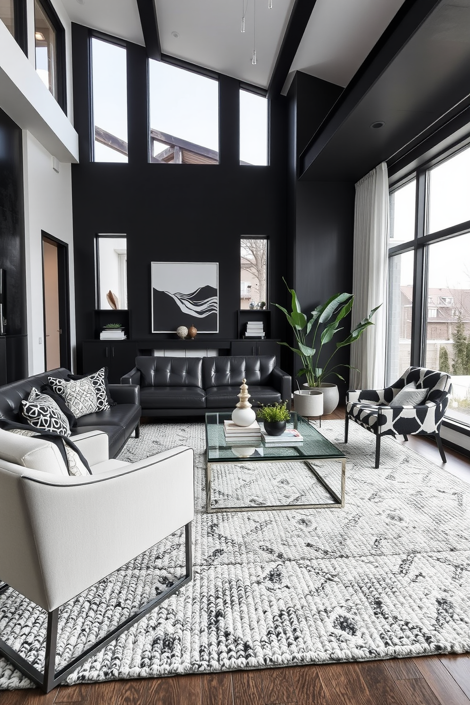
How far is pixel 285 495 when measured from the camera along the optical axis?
9.53 ft

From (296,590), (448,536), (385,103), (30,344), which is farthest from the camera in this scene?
(30,344)

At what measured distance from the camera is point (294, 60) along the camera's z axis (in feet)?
18.4

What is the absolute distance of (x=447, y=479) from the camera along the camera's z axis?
10.6 feet

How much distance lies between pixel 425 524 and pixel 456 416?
209 cm

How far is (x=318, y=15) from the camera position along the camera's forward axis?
4.58 meters

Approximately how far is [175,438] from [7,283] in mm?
2434

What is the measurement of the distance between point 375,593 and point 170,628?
0.88 meters

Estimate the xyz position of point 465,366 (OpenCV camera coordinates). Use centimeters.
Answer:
(223, 14, 414)

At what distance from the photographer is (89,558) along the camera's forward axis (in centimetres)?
150

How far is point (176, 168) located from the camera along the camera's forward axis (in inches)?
264

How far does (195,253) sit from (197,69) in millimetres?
2845

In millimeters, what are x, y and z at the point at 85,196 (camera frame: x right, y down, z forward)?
(-2310, -2405, 6613)

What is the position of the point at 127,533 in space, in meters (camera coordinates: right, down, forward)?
(-0.41, 0.69, 1.62)

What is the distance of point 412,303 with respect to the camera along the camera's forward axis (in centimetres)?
498

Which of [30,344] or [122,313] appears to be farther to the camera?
[122,313]

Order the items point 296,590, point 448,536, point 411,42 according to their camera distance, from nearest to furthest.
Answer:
point 296,590
point 448,536
point 411,42

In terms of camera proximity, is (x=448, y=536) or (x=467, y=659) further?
(x=448, y=536)

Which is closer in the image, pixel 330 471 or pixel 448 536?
pixel 448 536

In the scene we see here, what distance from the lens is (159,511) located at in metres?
1.76

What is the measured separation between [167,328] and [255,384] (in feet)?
6.95

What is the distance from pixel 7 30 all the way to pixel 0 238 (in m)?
1.88

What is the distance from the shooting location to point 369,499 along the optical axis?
286 centimetres
